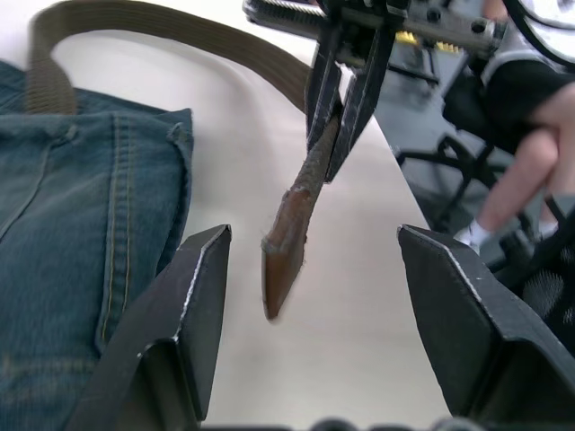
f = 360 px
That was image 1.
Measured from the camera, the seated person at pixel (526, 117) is 93.3 centimeters away.
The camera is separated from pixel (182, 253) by 7.4 centimeters.
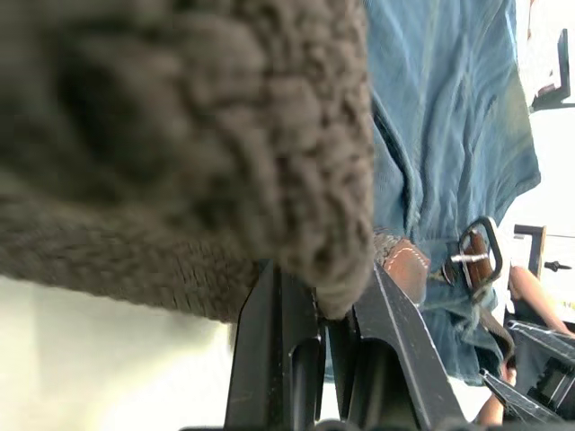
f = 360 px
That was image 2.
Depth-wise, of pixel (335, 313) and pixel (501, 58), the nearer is pixel (335, 313).
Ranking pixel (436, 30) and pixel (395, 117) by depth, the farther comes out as pixel (436, 30).
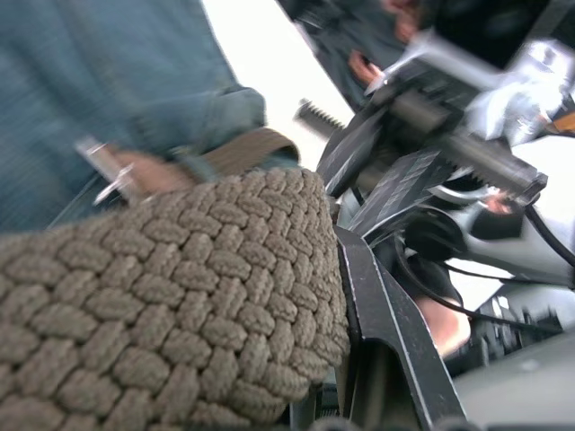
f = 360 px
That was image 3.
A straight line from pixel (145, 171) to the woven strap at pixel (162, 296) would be 16.8 centimeters long.
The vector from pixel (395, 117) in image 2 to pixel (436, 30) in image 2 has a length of 8.0 centimeters.
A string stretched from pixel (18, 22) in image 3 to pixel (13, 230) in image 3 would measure 12.4 centimeters.
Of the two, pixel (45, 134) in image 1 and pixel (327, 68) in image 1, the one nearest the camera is pixel (327, 68) in image 1.
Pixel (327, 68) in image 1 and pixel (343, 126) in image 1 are 3.3 centimeters apart.
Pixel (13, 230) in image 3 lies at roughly 15.1 centimeters from the camera.
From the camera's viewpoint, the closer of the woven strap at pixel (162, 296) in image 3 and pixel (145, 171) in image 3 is the woven strap at pixel (162, 296) in image 3.
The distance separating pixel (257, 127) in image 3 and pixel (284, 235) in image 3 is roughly 29.9 centimeters.
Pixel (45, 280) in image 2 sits 7.6 centimeters from the camera.
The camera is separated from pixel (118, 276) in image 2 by 8.2 centimeters.
